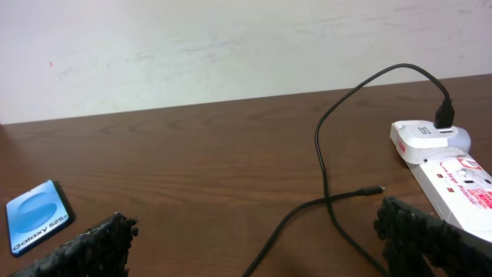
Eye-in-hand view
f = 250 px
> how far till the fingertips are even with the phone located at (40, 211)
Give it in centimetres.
22.5 cm.
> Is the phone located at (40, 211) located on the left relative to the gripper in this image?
Yep.
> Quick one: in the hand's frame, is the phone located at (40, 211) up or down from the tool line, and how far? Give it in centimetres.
Down by 19.2 cm.
